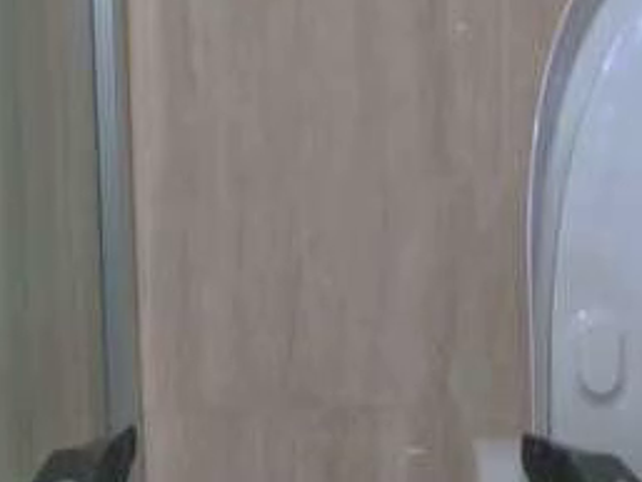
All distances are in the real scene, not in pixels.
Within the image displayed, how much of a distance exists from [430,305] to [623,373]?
0.386 meters

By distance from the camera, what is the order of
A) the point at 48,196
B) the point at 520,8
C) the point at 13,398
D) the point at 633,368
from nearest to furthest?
the point at 633,368 → the point at 13,398 → the point at 48,196 → the point at 520,8

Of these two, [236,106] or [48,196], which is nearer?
[48,196]

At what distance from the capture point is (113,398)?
3.140 feet

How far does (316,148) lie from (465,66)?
0.611 feet

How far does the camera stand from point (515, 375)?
95.1 centimetres

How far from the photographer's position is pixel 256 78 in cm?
94.3

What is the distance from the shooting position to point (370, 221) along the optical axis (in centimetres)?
94.9

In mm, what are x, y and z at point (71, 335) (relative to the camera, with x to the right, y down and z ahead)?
(-272, 77, 877)

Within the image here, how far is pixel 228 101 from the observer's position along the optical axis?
37.29 inches

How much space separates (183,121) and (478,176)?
34.8 centimetres

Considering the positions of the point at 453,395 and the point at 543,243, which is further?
the point at 453,395

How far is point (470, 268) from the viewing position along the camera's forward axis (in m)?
0.947

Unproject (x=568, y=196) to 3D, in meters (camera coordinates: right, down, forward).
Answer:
(0.177, -0.024, 0.586)

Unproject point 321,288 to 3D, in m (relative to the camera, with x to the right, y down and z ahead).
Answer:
(-0.002, 0.042, 0.958)

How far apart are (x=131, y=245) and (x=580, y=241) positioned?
55.9 centimetres

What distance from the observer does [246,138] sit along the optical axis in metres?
0.950

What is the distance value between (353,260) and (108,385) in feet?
1.010

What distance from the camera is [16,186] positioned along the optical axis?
2.440 ft

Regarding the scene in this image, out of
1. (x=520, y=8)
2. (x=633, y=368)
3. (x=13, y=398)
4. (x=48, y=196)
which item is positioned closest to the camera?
(x=633, y=368)

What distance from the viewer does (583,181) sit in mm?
586

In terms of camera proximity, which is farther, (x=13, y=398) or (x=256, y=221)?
(x=256, y=221)

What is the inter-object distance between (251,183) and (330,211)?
97mm
